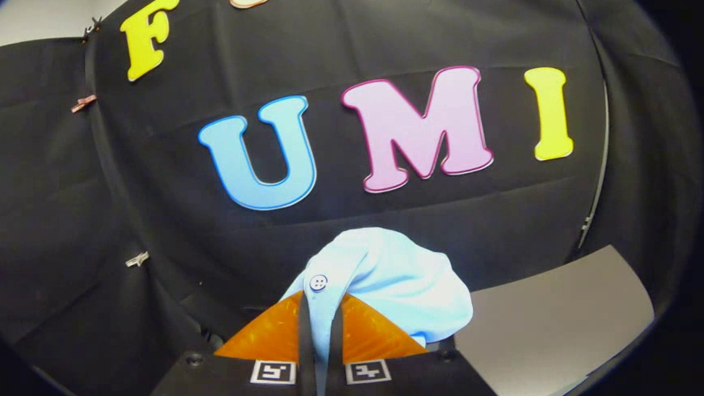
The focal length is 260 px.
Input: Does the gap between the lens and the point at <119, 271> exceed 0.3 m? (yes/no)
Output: Yes
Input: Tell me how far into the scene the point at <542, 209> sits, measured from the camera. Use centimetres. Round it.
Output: 69 cm.
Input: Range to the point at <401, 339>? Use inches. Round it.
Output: Depth: 4 in.
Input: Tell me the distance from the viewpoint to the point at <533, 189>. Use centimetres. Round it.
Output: Close to 66 cm.
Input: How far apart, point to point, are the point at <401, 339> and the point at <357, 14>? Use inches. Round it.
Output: Around 27 in.
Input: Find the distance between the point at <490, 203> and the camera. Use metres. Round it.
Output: Looks like 0.68 m.
